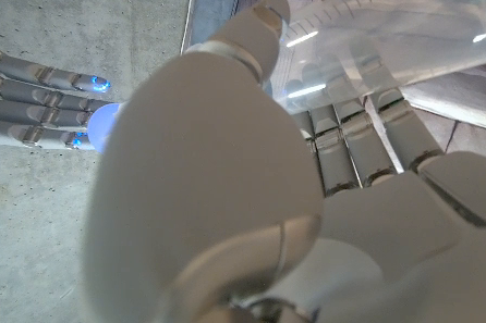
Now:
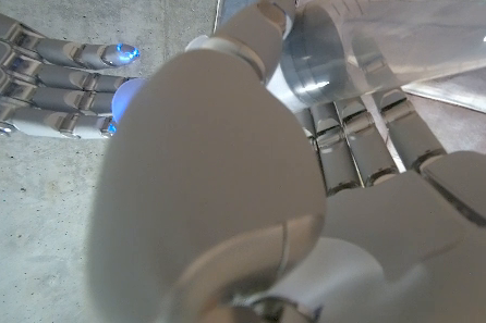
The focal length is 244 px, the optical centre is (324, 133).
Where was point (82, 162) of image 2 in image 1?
[37, 163]
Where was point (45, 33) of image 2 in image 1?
out of view
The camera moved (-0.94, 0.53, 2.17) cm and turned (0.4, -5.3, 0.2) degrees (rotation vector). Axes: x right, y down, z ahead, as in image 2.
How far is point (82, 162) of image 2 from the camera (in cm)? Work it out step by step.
Match in image 1: (37, 163)
Lens distortion: small
Corrected for the turn = (37, 163) rotated by (-0.4, 5.3, -0.2) degrees = (86, 163)
Parallax in x = 86 - 82 = 4 px, too small to triangulate
Estimated depth ≈ 71.6 cm
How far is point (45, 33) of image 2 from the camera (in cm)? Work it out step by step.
Match in image 1: out of view, so can't triangulate
Estimated depth ≈ 58.0 cm
